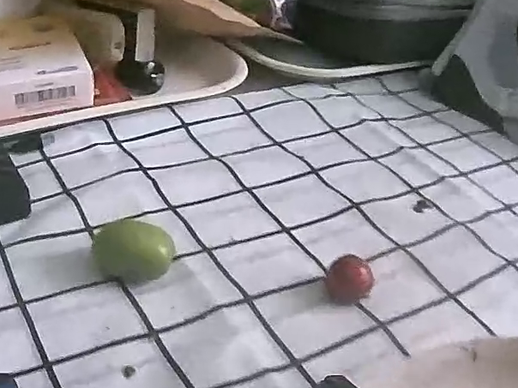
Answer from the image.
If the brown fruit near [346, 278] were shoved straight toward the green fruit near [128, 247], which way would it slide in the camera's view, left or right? left
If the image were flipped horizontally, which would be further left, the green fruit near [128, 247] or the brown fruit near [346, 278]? the brown fruit
